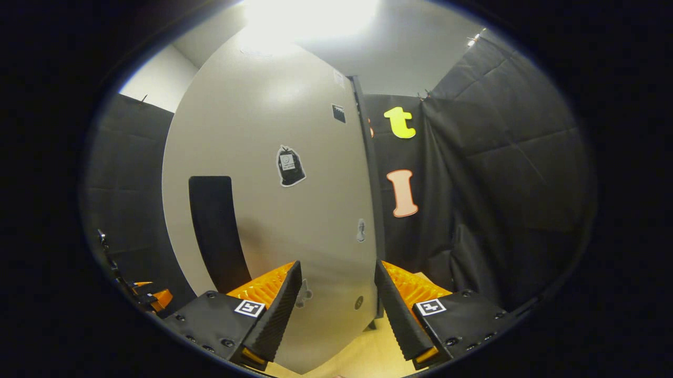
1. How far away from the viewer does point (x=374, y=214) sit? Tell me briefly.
From the viewpoint of this photo, point (x=374, y=214) is 36.0 cm away.
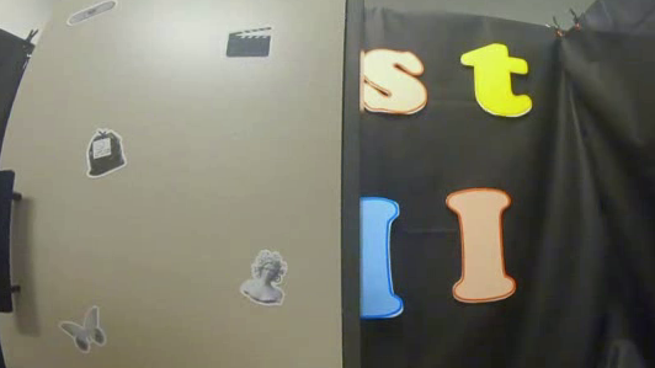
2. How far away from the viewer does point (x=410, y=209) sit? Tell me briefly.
From the viewpoint of this photo, point (x=410, y=209) is 90.2 cm away.
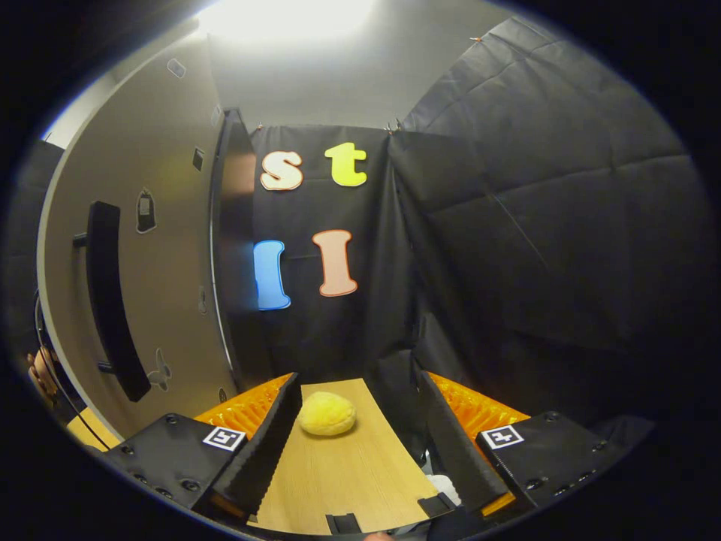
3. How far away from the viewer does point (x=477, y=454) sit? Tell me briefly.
From the viewpoint of this photo, point (x=477, y=454) is 5.1 cm away.
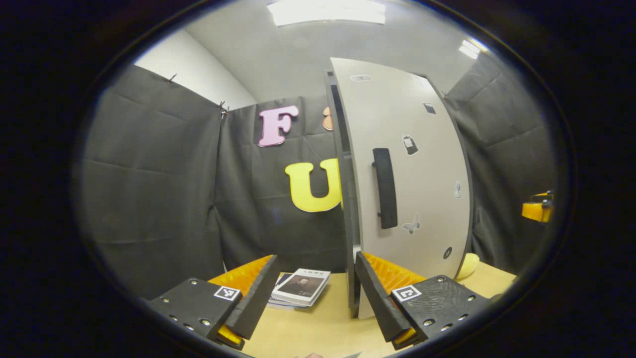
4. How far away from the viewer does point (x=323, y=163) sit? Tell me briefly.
From the viewpoint of this photo, point (x=323, y=163) is 95.6 cm away.
